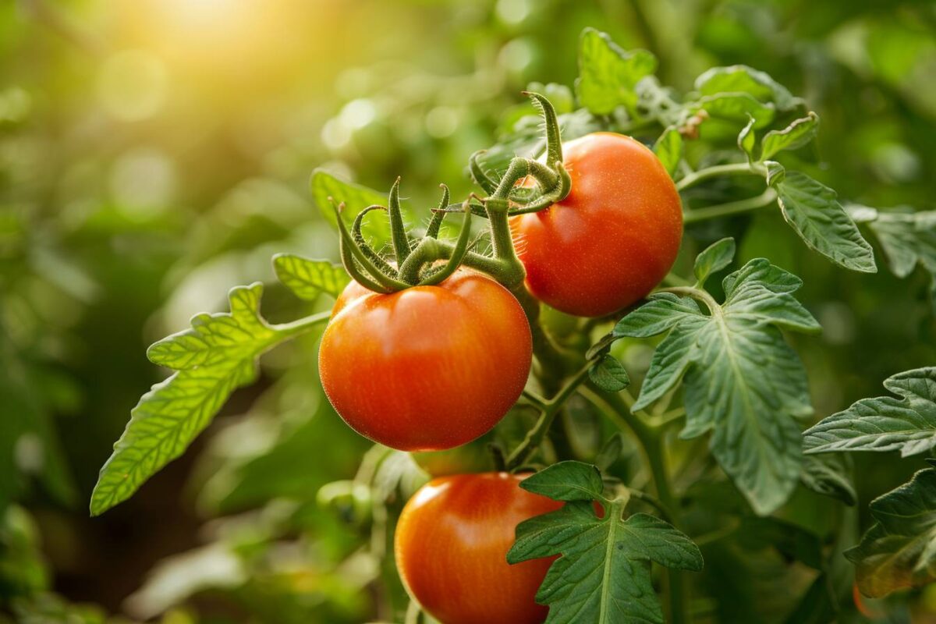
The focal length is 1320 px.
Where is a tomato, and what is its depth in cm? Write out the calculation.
Position in the image: (425, 360)
Opposite edges: (322, 377), (532, 343)
Size in pixels = sqrt((532 - 322)^2 + (377 - 343)^2) = 213 px
Real size: about 6.9 cm
Depth = focal length * real size / size in pixels = 1320 * 6.9 / 213 = 42.8 cm
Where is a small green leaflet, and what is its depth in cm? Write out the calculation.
Position in the image: (735, 375)
Opposite edges: (700, 291), (778, 506)
Size in pixels = sqrt((778 - 700)^2 + (506 - 291)^2) = 229 px
Real size: about 7.1 cm
Depth = focal length * real size / size in pixels = 1320 * 7.1 / 229 = 40.9 cm
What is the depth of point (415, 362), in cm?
41.9
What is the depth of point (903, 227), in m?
0.54
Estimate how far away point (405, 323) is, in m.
0.42
